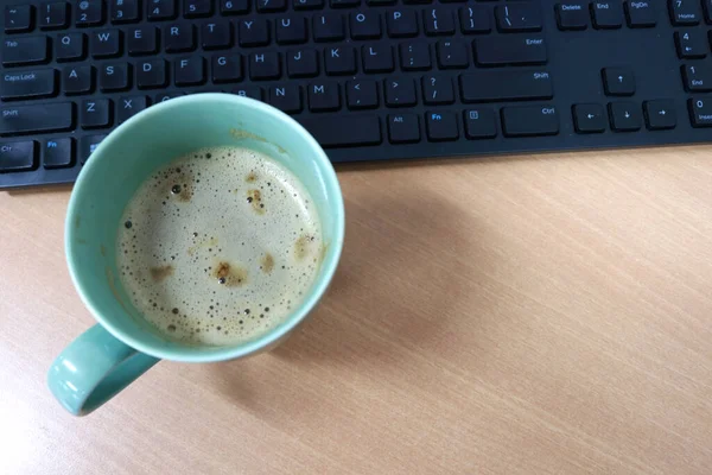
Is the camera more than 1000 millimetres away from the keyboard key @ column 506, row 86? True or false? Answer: false
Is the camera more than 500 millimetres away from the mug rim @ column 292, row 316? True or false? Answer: false
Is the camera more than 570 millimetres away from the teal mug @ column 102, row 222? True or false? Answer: false
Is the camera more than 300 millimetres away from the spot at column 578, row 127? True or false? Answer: true
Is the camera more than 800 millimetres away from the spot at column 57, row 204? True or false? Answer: false
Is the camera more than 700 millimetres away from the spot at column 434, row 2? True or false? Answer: false
